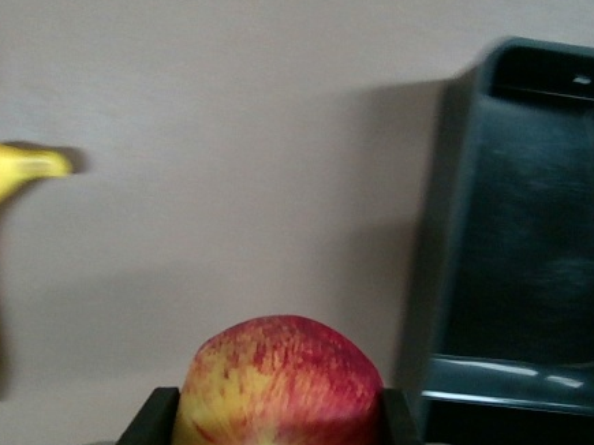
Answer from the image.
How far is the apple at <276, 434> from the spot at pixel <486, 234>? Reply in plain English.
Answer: Around 26 cm.
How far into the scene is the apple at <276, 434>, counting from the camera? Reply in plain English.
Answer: Depth: 13 cm.
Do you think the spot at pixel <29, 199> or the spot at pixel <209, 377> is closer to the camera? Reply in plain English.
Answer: The spot at pixel <209, 377>.
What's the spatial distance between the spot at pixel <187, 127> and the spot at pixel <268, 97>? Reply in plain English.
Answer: I'd say 6 cm.
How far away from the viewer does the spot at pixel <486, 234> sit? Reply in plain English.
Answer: Its depth is about 35 cm.
